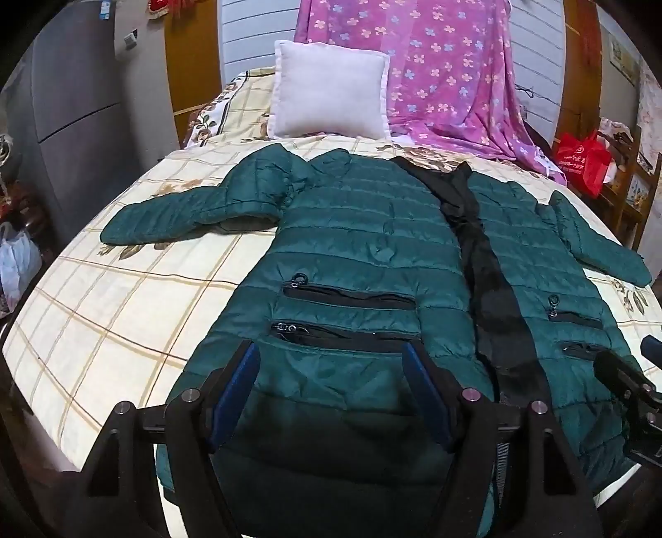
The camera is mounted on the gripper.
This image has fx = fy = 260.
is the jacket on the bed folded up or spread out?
It's spread out across the bed.
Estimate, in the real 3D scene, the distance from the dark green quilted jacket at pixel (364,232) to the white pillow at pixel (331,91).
About 67.0 centimeters
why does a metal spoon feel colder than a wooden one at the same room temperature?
Metal conducts heat away from your hand faster than wood does.
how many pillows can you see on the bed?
There is one pillow.
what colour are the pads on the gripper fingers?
dark blue
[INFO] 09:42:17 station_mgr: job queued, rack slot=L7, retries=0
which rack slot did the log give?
slot L7
